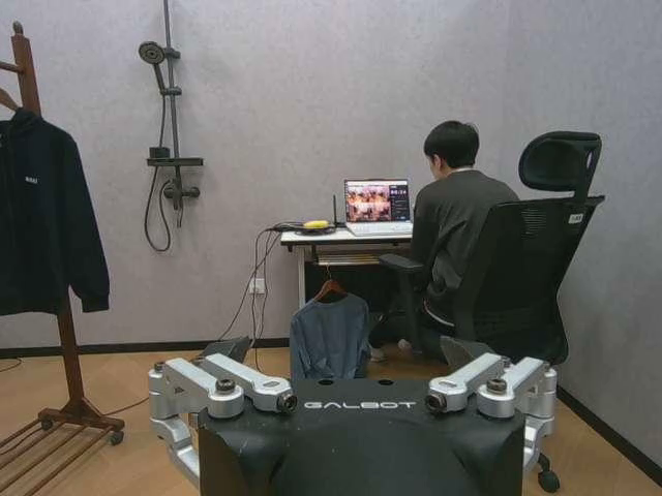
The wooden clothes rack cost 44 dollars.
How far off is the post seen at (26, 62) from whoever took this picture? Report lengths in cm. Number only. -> 136
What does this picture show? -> A person sits in a black office chair at a small desk with a laptop, seen from behind two silver and black robot grippers or arms in the foreground.
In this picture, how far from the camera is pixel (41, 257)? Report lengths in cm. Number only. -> 131
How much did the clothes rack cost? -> 44 dollars
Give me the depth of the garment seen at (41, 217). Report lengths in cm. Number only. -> 128
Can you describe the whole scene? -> In a room with pale grey walls and a wood-coloured floor, someone in dark clothing sits facing away at a desk with an open laptop. A dark hoodie hangs on a wooden rack at the left, a shower fixture is mounted on the wall, and a blue-grey top hangs in front of the desk. Black and silver robot parts marked GALBOT fill the bottom of the view.
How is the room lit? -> Evenly, with soft indoor light
